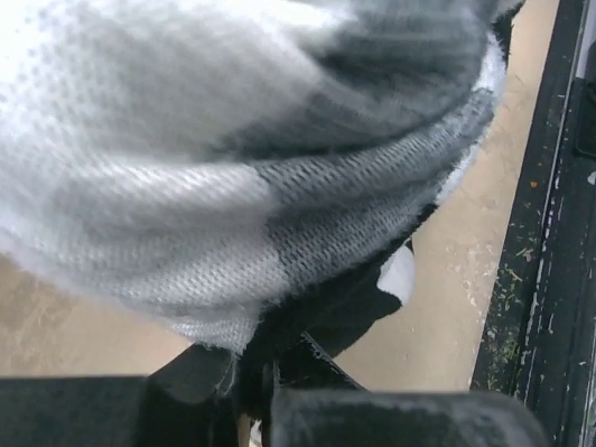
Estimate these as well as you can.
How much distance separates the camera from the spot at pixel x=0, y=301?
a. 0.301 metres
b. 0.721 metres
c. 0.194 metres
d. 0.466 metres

d

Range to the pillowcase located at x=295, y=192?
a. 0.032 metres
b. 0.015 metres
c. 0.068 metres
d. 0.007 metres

c

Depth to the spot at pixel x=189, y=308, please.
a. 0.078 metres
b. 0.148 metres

a

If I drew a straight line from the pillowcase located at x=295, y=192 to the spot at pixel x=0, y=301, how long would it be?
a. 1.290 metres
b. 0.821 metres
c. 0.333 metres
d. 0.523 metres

d

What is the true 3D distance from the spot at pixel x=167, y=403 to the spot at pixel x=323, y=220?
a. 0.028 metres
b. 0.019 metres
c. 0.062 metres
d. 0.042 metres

d

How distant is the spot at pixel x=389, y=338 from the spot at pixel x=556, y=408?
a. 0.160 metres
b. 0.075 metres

a

